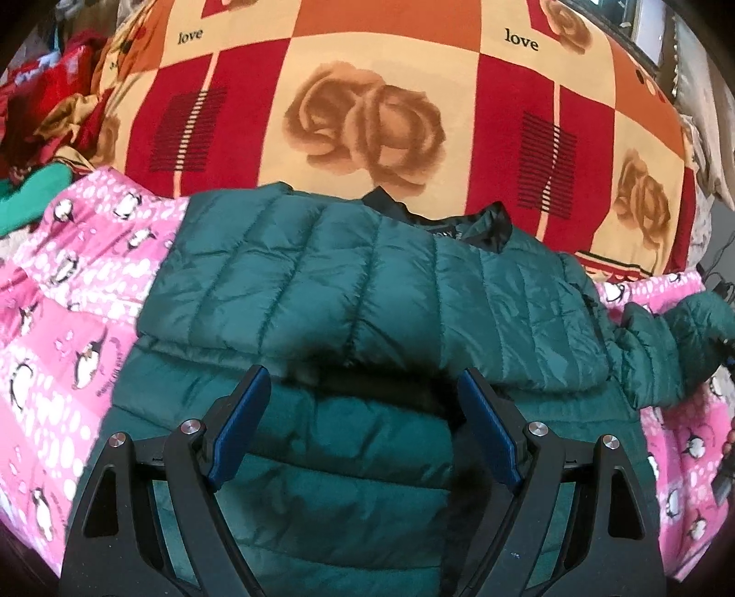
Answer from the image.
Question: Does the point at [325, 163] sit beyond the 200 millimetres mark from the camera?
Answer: yes

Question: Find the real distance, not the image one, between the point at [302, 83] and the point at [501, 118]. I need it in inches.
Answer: 10.3 inches

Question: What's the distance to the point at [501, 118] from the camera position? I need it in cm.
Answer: 28.1 centimetres

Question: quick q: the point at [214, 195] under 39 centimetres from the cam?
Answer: yes

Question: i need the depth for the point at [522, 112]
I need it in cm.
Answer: 27.4 centimetres

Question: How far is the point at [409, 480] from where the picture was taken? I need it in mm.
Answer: 123 millimetres

